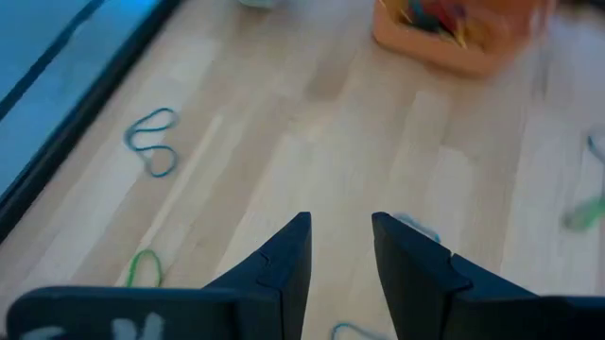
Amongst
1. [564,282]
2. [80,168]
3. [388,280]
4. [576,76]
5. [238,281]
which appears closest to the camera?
[238,281]

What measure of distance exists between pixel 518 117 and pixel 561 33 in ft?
0.552

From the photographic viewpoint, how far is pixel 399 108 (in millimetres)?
398

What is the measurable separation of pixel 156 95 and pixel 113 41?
153mm

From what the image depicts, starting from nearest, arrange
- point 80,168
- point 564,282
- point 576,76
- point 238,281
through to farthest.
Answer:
point 238,281, point 564,282, point 80,168, point 576,76

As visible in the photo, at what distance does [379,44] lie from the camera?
0.436m

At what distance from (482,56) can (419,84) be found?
79 millimetres

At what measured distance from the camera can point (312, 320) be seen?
311mm

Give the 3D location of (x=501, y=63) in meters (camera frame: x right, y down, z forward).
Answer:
(0.243, -0.136, 0.376)

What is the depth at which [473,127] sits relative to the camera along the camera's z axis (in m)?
0.386

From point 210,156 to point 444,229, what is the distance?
289mm

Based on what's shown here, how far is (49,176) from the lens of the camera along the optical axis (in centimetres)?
36.9

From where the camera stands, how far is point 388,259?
0.290 feet

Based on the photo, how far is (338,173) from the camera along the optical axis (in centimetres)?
36.7

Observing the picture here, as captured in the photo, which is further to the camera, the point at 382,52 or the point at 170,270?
the point at 382,52

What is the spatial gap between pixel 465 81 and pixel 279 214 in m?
0.306

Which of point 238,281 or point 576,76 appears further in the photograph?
point 576,76

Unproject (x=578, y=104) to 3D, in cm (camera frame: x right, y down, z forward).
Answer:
(35.6, -9.0, 39.6)

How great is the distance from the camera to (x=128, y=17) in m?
0.505

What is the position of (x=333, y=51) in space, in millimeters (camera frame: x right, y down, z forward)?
(40, -173, 434)

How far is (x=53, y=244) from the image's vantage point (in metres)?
0.342

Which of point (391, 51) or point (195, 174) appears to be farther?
point (391, 51)

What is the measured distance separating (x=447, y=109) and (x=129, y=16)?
524 millimetres
